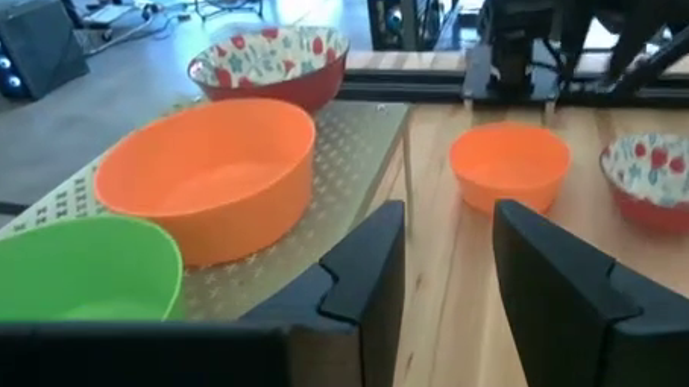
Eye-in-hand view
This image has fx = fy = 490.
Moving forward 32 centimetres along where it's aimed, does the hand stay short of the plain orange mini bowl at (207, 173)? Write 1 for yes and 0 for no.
0
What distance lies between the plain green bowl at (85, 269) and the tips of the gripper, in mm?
My estimate: 197 millimetres.
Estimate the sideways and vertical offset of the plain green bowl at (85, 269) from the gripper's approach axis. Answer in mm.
Aligning the claw with the plain green bowl at (85, 269) in gripper coordinates takes 157 millimetres left and 76 millimetres down.
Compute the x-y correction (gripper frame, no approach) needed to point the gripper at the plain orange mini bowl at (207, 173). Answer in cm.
It's 14.1 centimetres left and 7.4 centimetres down in the gripper's frame.
